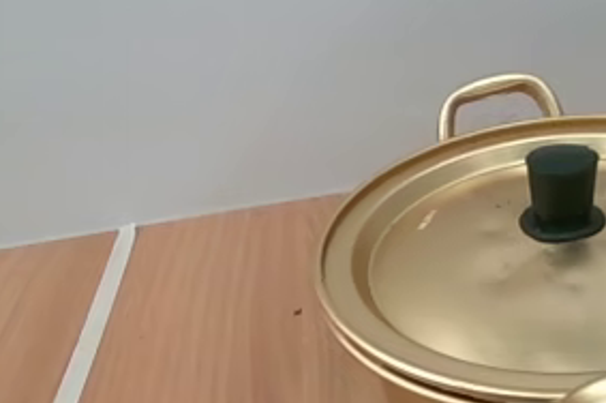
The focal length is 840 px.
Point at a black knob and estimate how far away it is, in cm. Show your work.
Pixel: (564, 191)
Opposite edges: (562, 144), (562, 243)
Apparent size = 243 − 144 = 99 px
Physical size ≈ 3.2 cm
Depth = focal length × physical size ÷ apparent size = 840 × 3.2 ÷ 99 = 27.2 cm
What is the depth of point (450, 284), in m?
0.265
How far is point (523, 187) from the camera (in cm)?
30.5
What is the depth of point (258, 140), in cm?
47.8
